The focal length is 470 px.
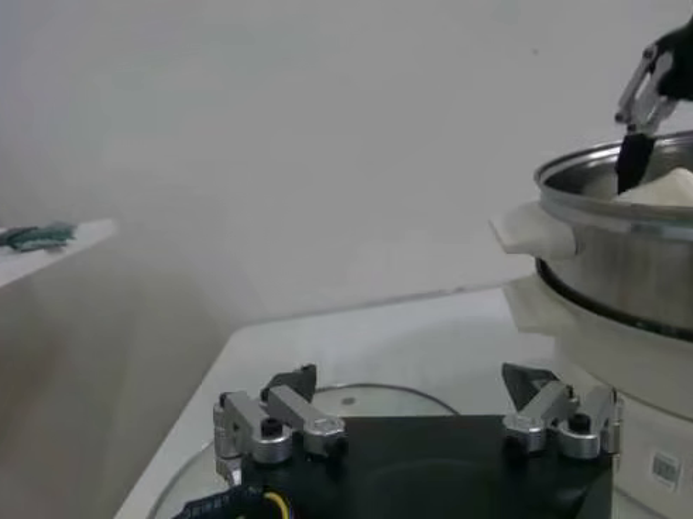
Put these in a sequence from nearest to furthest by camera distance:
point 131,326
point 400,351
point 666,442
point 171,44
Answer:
point 666,442
point 400,351
point 171,44
point 131,326

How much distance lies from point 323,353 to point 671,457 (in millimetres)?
414

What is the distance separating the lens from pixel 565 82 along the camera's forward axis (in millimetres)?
602

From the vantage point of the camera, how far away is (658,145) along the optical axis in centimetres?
40.8

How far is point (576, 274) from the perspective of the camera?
0.956ft

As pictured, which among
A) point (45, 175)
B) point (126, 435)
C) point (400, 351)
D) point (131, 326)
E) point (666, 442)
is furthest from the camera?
point (126, 435)

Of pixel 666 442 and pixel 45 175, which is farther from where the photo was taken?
pixel 45 175

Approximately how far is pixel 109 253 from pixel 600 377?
686 millimetres

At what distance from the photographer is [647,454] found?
0.273m

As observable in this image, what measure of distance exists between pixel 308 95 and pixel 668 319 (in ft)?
1.715

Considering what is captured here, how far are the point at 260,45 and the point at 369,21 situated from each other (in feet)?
0.477

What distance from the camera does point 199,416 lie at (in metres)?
0.527

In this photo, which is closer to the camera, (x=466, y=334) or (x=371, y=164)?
(x=466, y=334)

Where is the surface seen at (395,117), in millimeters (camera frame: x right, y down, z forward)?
(69, -194, 634)

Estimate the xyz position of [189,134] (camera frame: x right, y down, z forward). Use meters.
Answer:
(-0.215, -0.172, 0.662)

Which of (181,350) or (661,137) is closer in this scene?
(661,137)

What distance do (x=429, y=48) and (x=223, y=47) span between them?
270mm

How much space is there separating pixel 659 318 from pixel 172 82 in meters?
0.630

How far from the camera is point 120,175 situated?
688mm

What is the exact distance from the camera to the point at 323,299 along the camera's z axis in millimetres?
728

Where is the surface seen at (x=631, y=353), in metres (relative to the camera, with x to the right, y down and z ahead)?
(0.171, 0.056, 0.262)

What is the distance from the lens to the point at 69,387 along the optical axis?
0.808 metres

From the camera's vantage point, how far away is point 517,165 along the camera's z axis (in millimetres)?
643
